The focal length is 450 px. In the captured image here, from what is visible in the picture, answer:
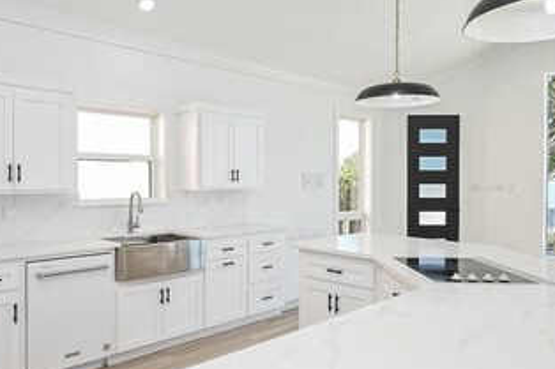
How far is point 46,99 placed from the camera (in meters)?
3.12

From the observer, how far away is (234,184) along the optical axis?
14.4 feet

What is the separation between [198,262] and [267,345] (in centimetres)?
253

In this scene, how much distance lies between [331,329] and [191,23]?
3.27 metres

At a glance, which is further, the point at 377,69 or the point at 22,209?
the point at 377,69

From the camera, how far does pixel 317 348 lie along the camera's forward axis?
1.24 metres

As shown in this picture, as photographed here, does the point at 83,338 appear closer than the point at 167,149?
Yes

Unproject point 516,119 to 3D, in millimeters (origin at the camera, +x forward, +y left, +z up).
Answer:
(6064, -3089, 842)

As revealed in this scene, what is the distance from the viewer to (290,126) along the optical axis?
5.39 metres

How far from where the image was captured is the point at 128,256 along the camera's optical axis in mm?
3274

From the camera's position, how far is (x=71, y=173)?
3251 mm

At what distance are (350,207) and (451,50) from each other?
2391 mm

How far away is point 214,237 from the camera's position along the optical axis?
152 inches

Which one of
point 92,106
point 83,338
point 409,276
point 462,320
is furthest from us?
point 92,106

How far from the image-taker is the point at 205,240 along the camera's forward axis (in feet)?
12.4

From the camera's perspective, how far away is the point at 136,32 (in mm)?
3848

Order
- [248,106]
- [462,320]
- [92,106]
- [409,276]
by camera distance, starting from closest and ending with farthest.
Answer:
[462,320]
[409,276]
[92,106]
[248,106]

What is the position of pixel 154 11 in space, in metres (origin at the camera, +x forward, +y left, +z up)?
(3.65, 1.00, 1.40)

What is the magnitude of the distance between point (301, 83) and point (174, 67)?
176cm

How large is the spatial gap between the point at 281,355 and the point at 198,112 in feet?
10.5

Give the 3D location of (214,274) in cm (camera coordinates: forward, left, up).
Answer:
(390, 56, -79)

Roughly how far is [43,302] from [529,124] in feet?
19.2
